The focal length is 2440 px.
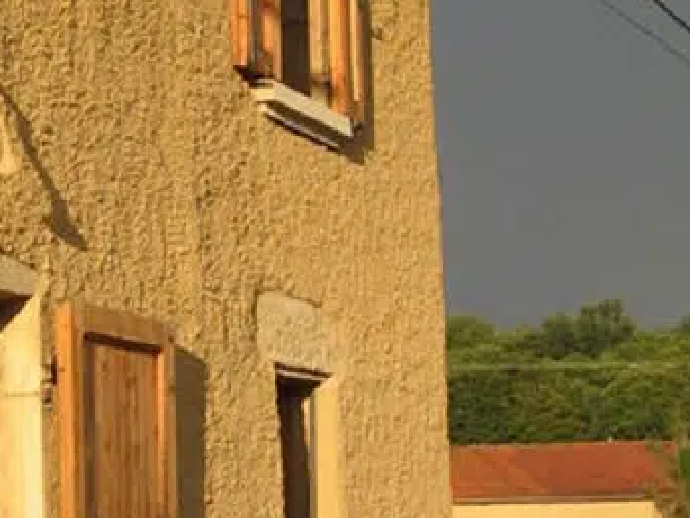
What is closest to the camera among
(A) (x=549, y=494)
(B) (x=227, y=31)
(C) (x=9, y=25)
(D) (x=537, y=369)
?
(C) (x=9, y=25)

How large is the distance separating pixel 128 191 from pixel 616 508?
52.5m

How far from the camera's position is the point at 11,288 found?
7075 mm

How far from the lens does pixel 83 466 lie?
7260 mm

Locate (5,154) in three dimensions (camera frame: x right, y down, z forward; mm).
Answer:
(-988, -304, 7054)

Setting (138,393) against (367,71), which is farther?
(367,71)

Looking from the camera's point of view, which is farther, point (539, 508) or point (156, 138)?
point (539, 508)

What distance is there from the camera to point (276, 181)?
30.4 feet

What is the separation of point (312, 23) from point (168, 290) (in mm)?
2073

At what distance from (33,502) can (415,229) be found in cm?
398

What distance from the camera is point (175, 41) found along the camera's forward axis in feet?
27.8

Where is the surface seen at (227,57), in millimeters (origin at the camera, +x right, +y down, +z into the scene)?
(-429, -737, 8922)

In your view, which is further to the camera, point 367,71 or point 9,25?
point 367,71

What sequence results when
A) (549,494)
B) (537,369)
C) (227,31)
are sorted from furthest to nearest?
(537,369) > (549,494) > (227,31)

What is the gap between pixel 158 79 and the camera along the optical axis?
27.3 feet

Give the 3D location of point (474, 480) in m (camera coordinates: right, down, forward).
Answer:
(3.18, 5.46, 60.51)

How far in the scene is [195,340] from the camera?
8422mm

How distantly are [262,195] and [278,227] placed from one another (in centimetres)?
19

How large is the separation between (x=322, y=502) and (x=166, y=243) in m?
1.84

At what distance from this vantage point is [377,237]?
33.9 feet

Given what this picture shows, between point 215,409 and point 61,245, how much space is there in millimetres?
1315

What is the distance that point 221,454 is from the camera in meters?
8.58

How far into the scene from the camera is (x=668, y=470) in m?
50.4
